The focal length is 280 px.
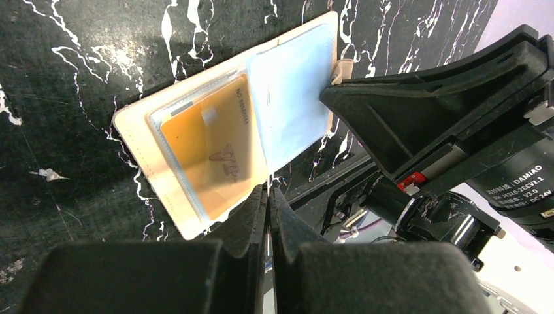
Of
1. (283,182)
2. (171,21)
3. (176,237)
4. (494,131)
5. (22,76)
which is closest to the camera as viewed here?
(22,76)

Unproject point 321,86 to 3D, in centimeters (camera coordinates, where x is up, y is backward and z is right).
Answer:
(5.6, -21.5, 3.8)

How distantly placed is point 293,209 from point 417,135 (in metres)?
0.154

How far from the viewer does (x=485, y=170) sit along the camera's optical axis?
0.157 m

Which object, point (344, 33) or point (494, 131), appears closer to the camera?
point (494, 131)

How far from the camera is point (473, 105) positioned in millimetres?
150

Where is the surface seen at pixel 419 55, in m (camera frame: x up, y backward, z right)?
(0.122, -0.329, 0.174)

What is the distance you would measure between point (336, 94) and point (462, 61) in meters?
0.079

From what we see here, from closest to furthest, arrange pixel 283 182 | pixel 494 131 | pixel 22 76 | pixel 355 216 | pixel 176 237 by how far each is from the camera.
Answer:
pixel 22 76 → pixel 494 131 → pixel 176 237 → pixel 283 182 → pixel 355 216

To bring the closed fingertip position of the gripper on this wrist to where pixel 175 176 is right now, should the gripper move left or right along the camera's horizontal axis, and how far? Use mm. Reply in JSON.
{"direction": "left", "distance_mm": 53}

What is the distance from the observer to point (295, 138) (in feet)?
0.747

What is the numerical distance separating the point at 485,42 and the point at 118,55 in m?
0.583

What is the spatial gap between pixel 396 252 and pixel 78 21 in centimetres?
12.8

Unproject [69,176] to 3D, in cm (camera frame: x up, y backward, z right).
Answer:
(-0.8, -12.8, -9.3)

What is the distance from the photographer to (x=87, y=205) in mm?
140

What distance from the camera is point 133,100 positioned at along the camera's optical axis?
0.132 metres

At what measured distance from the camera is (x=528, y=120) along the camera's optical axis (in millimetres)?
127

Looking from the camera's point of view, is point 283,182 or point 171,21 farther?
point 283,182

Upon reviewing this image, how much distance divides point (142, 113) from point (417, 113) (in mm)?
158

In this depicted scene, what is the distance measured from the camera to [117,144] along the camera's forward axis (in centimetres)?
13.7

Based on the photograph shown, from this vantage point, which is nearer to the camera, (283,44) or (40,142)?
(40,142)

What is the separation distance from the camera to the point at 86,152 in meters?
0.128

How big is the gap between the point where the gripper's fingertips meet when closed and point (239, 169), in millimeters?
52

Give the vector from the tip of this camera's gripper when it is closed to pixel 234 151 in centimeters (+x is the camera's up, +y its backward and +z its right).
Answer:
(2.3, -3.7, -2.2)

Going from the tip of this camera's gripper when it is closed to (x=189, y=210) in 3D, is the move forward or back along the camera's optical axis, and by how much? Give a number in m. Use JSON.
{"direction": "forward", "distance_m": 0.033}

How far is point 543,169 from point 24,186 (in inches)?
9.72

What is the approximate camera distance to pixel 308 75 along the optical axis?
197mm
